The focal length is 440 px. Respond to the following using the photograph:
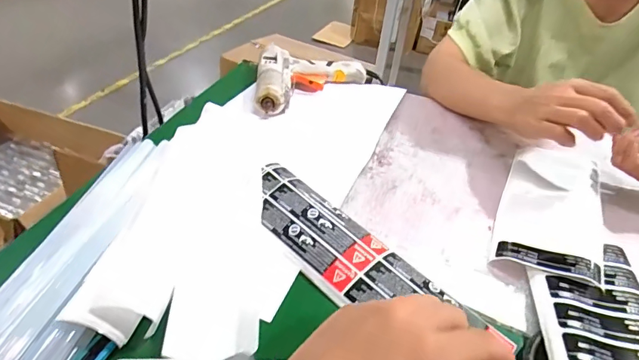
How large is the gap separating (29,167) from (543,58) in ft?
5.37

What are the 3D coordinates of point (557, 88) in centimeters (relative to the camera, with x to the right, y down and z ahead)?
(24.6, -9.5, 45.9)

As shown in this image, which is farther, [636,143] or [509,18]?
[509,18]

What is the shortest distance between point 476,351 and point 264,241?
220mm

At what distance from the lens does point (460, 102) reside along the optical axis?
0.61 m

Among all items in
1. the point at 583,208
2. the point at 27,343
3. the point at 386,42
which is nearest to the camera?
the point at 27,343

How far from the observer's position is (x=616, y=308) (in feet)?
1.15

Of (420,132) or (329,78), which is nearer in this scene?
(420,132)

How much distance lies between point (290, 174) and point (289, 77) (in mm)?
224

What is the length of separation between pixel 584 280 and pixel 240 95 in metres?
0.47

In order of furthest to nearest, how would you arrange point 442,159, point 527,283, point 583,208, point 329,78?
point 329,78
point 442,159
point 583,208
point 527,283

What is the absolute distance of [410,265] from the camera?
15.16 inches

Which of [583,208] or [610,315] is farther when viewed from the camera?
[583,208]

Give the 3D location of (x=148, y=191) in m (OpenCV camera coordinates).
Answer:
(-0.162, 0.010, 0.420)

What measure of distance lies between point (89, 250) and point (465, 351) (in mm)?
289

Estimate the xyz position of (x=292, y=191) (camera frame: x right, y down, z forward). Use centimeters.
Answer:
(-2.6, 1.1, 42.7)

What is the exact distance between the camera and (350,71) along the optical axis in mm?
678

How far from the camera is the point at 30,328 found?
30.0cm

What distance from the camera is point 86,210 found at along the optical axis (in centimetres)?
39.6

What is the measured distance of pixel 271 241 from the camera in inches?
15.75

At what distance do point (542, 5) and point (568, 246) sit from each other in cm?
45.3

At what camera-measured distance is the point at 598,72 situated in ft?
2.30

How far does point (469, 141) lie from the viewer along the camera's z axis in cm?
56.8
